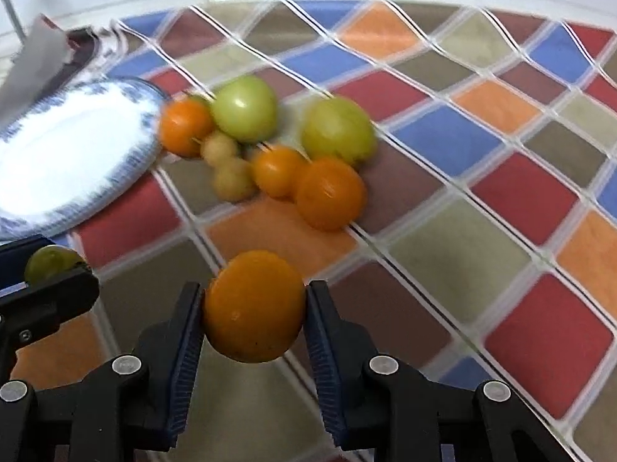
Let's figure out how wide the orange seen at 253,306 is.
0.030 meters.
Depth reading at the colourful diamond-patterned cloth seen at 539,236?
0.195 meters.
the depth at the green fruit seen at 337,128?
0.231 meters.
